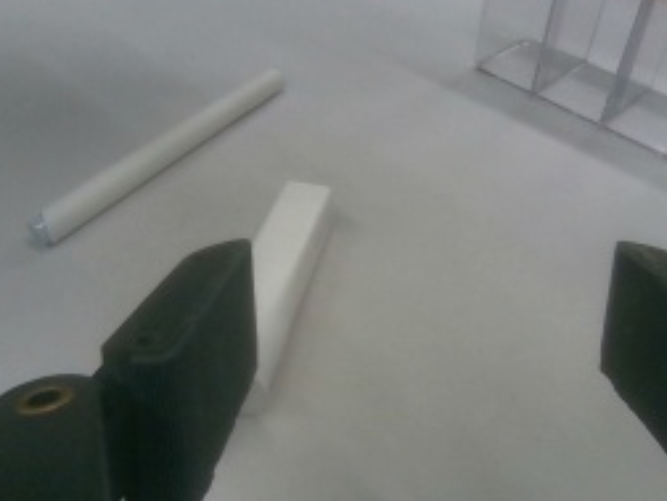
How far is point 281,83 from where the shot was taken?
304 millimetres

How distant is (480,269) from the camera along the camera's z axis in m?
0.217

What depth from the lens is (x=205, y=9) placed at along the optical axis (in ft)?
1.248

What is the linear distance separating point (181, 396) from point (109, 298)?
0.508 feet

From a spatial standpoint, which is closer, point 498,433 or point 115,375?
point 115,375

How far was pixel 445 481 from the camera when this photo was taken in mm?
162

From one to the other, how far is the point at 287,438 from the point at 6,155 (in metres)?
0.193

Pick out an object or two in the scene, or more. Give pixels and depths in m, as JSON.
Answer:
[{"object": "short white rectangular block", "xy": [289, 261], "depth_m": 0.193}, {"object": "long white round stick", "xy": [162, 152], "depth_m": 0.257}]

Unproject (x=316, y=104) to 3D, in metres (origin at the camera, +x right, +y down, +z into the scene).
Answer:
(-0.009, -0.076, 0.300)

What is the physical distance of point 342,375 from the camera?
0.187m

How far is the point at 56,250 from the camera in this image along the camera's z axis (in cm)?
22.9

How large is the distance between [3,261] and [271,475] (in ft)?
0.443

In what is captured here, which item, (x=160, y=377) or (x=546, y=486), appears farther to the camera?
(x=546, y=486)

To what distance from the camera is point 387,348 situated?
19.3cm

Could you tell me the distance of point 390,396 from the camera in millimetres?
181

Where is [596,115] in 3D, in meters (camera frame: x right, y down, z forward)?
(0.134, -0.069, 0.282)

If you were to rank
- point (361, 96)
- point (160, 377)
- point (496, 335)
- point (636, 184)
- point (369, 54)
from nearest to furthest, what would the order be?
point (160, 377) → point (496, 335) → point (636, 184) → point (361, 96) → point (369, 54)
